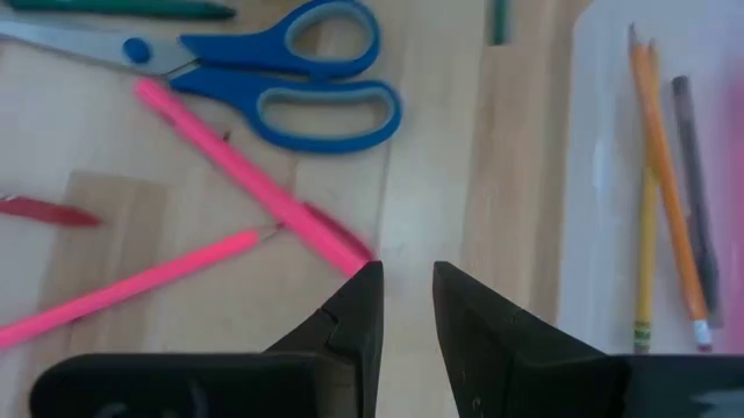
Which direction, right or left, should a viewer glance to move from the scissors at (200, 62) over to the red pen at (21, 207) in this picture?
Left
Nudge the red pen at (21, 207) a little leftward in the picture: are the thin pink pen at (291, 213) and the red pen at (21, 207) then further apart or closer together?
Further apart
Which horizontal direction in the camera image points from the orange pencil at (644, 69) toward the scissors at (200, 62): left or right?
Left
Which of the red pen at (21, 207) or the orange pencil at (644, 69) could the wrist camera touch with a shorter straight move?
The red pen
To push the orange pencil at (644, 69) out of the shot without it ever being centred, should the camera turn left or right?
Left
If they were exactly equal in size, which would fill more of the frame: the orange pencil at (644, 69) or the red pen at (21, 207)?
The red pen
